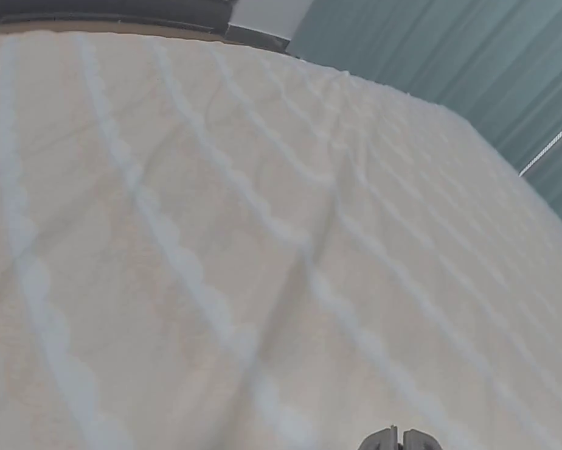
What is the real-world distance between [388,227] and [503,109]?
1.372 meters

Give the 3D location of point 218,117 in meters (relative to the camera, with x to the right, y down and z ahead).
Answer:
(-0.063, -0.102, 0.314)

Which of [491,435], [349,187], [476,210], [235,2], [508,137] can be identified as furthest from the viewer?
[235,2]

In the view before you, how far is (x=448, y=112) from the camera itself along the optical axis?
963 millimetres

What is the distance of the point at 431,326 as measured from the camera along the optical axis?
0.715 feet

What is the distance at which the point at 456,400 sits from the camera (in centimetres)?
17.3

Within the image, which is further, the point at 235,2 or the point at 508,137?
the point at 235,2

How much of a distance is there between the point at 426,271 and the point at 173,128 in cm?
25.4

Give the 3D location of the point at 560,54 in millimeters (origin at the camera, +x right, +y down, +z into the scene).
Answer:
(1097, -813, 928)

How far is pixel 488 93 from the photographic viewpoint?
4.023ft

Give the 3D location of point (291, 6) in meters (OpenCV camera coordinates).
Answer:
(-0.032, -1.522, 2.077)

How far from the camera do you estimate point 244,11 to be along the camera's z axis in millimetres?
2040

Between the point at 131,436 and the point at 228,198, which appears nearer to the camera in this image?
the point at 131,436

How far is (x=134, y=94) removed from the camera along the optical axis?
28.2 cm

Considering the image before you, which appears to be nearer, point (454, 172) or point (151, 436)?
point (151, 436)

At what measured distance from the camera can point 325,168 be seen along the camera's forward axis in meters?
0.316

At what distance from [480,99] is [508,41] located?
0.312 metres

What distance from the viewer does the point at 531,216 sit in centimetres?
59.0

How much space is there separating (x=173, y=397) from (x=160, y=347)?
25 mm

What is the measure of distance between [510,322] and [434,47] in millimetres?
1605

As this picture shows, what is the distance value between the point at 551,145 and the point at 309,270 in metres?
1.452

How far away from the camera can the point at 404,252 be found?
0.274 m

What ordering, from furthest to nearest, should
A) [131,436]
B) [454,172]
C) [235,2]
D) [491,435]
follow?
1. [235,2]
2. [454,172]
3. [491,435]
4. [131,436]
